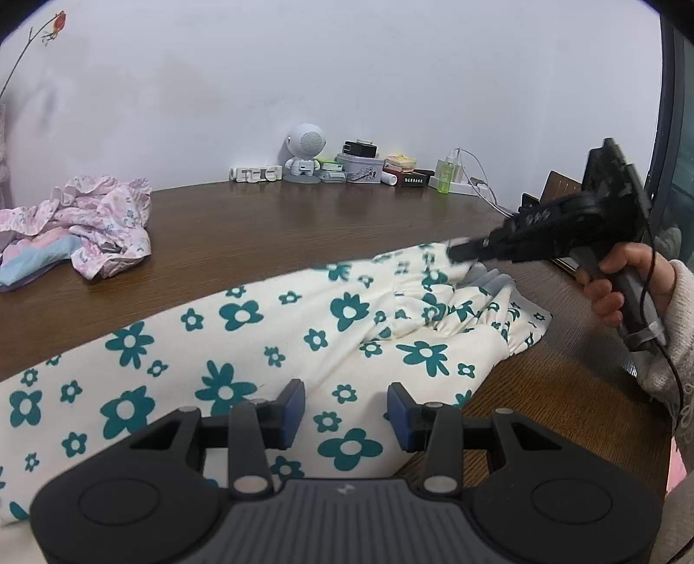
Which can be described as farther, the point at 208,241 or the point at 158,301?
the point at 208,241

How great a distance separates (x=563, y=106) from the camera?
1.001 meters

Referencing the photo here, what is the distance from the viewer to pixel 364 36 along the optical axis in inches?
22.34

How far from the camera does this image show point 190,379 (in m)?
0.155

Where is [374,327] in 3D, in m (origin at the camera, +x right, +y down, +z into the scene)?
(0.018, 0.009, 0.205)

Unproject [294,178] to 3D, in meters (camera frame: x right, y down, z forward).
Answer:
(-0.112, -0.292, 0.647)

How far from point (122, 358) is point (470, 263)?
28.6cm

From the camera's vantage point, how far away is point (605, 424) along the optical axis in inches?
6.92

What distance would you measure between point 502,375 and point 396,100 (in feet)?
2.652

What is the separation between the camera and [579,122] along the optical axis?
38.08 inches

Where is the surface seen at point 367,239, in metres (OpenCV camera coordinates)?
(0.027, -0.093, 0.401)

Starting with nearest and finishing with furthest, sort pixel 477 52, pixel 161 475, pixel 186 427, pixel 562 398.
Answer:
1. pixel 161 475
2. pixel 186 427
3. pixel 562 398
4. pixel 477 52

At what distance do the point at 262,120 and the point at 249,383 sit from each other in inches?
24.74

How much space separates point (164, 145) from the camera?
490mm

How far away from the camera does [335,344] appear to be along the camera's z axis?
0.191 m

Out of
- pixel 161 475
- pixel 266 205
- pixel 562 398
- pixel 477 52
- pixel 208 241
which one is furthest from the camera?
pixel 477 52

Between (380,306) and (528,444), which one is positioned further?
(380,306)

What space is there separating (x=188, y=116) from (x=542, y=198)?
1254 mm

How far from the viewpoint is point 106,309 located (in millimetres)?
209

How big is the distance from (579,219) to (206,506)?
274 mm

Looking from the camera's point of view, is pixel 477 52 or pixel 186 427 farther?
pixel 477 52

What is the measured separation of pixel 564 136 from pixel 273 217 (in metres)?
1.436

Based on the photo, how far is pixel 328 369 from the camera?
17.7cm
